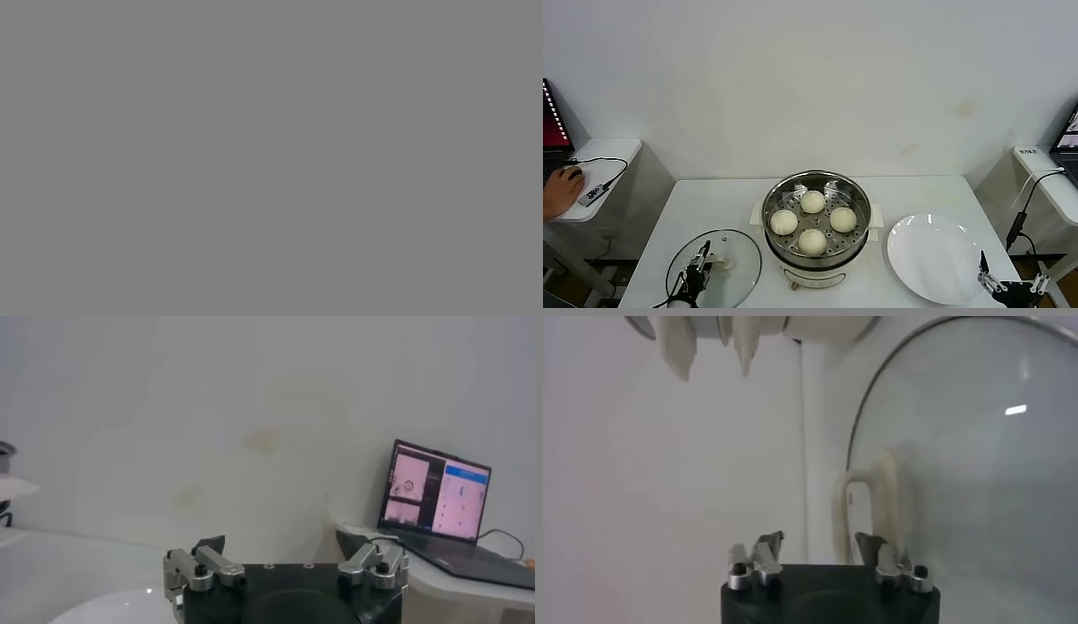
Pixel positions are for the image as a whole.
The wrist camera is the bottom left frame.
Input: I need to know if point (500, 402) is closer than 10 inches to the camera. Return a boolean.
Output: false
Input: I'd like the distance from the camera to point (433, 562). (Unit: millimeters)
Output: 539 millimeters
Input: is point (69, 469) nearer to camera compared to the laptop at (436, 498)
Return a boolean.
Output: true
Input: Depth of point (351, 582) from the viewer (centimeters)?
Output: 15.0 centimeters
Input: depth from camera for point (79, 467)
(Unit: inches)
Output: 24.1 inches
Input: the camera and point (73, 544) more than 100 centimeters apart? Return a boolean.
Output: false
